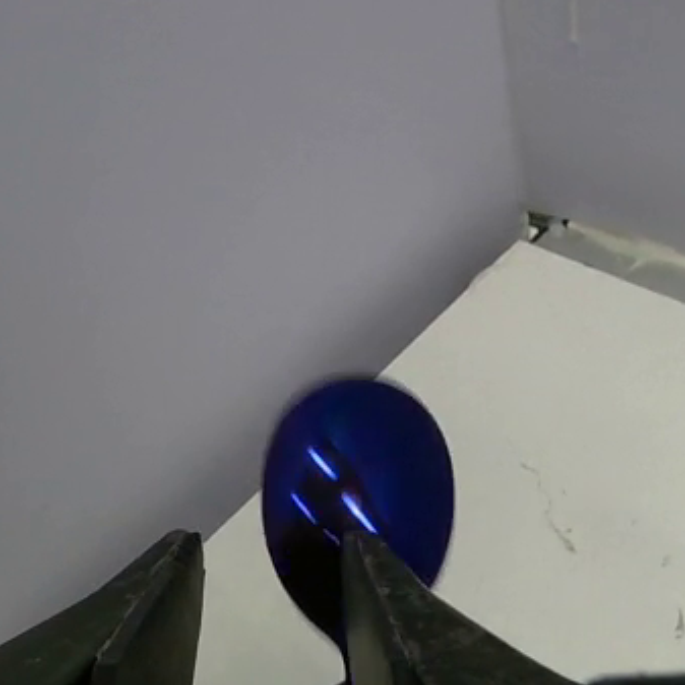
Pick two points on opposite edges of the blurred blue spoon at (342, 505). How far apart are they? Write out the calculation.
Actual size ≈ 4.6 cm
Edge pixels: (271, 555), (444, 437)
Size in pixels = √((444 − 271)² + (555 − 437)²) = 209 px
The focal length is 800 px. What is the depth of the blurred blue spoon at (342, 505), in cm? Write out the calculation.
Depth = focal length × actual size / size in pixels = 800 × 4.6 / 209 = 17.6 cm
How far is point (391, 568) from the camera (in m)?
0.120
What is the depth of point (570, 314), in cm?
39.0
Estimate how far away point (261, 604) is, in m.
0.349
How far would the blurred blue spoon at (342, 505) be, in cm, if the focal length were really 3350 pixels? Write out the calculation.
Depth = focal length × actual size / size in pixels = 3350 × 4.6 / 209 = 73.7 cm
